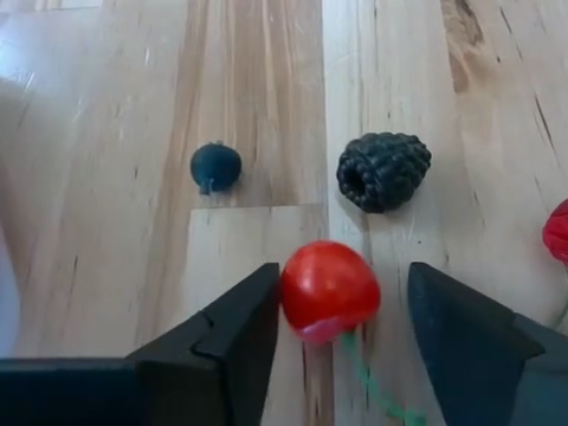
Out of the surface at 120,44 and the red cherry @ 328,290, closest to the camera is the red cherry @ 328,290.
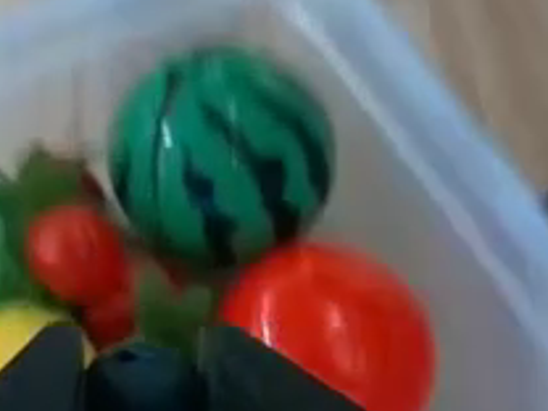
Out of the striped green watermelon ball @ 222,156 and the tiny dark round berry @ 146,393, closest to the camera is the tiny dark round berry.
